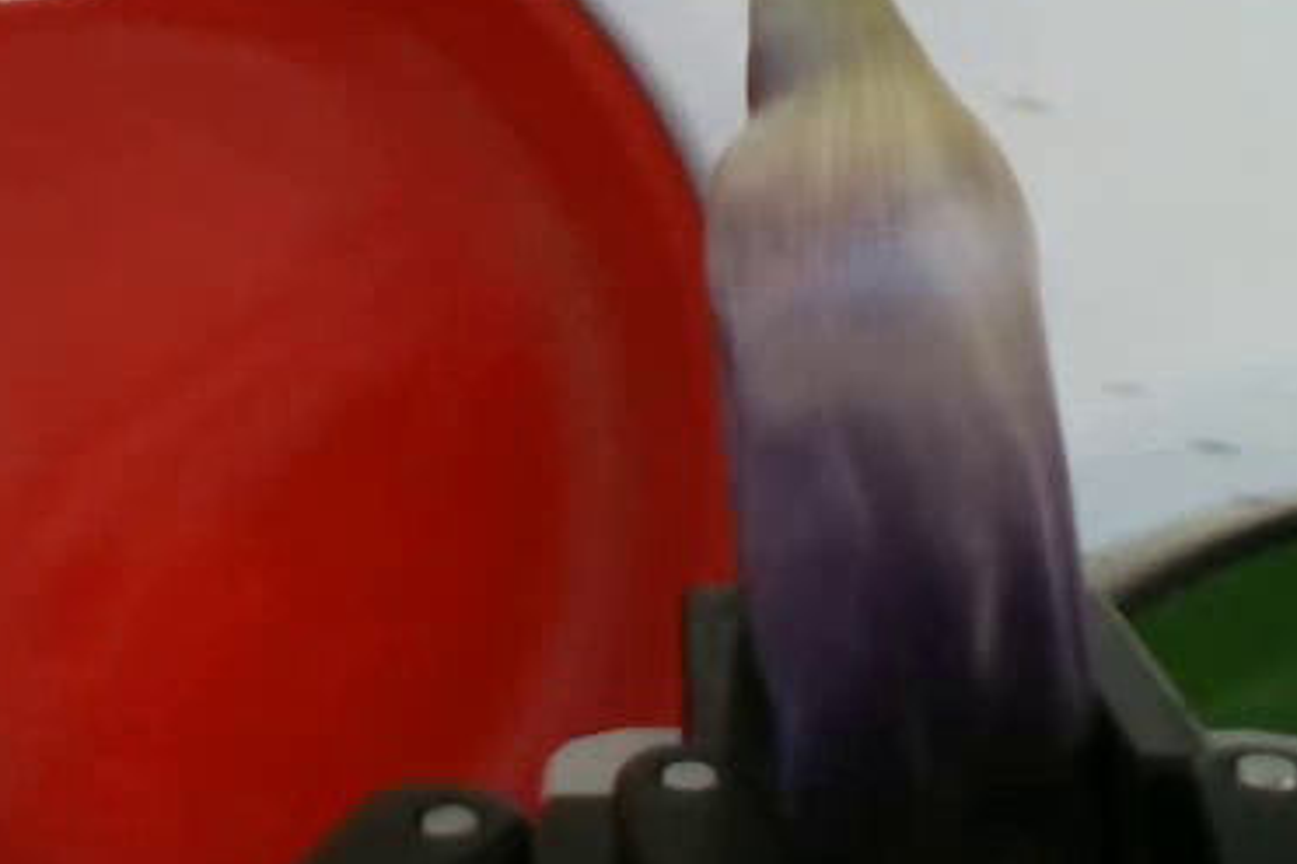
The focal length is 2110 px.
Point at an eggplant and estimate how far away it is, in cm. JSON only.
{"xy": [893, 442], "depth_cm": 14.8}
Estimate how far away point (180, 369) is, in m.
0.391
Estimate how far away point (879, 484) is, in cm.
14.8
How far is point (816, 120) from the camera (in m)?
0.160
